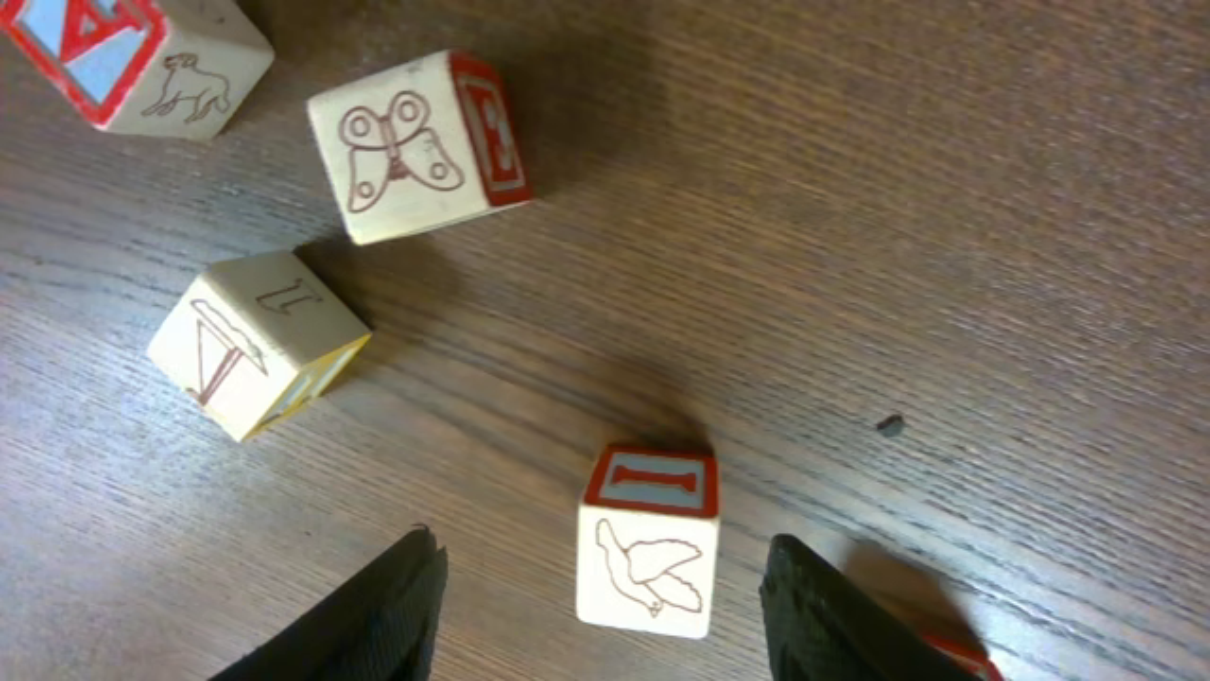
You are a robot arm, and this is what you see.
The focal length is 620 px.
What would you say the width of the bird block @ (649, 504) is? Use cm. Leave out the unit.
2.9
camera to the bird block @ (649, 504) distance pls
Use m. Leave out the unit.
0.130
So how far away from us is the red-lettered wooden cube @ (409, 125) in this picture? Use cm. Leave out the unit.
11.4
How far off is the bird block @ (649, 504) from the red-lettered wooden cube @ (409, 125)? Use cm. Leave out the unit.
8.9
